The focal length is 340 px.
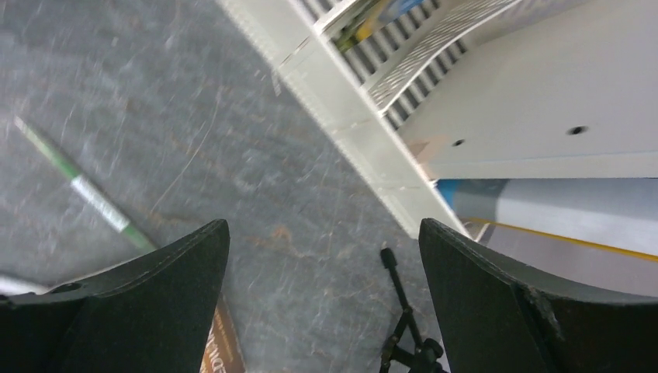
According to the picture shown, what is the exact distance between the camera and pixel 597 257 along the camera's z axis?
39.4 centimetres

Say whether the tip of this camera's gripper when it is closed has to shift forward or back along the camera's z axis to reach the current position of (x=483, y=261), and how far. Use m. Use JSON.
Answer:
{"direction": "back", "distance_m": 0.056}

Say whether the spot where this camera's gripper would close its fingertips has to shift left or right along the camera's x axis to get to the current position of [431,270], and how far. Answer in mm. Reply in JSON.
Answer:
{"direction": "right", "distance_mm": 43}

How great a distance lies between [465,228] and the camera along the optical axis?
31.9 cm

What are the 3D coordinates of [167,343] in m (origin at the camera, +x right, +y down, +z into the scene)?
(-0.044, 0.043, 0.091)

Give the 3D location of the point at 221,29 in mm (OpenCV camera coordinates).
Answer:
(-96, -142, 301)

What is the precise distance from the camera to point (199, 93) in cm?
29.1

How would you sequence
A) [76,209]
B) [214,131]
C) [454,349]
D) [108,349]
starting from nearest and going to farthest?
[108,349]
[454,349]
[76,209]
[214,131]

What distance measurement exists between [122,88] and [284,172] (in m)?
0.15

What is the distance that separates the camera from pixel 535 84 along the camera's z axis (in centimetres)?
27.6

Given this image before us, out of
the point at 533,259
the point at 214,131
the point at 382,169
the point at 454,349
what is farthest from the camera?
the point at 533,259

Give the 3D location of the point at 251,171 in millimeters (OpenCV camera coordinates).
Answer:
(-71, -15, 311)

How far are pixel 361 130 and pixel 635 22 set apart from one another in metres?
0.22

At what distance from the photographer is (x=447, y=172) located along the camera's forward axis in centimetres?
27.5

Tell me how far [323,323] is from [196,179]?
0.19 metres

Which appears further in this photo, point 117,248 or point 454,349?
point 117,248

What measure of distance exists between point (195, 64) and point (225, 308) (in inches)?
8.27

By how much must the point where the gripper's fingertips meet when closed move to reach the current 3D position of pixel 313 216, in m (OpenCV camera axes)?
(-0.013, 0.012, 0.190)

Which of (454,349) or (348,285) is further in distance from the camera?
(348,285)

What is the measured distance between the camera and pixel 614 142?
7.15 inches

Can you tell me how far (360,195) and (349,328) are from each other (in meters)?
0.14

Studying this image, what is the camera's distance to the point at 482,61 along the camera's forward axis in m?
0.39

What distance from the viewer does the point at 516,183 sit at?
273 mm

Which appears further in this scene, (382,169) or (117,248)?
(382,169)

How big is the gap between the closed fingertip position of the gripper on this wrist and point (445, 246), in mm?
54

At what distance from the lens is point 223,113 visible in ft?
0.98

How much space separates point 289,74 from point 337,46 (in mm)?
56
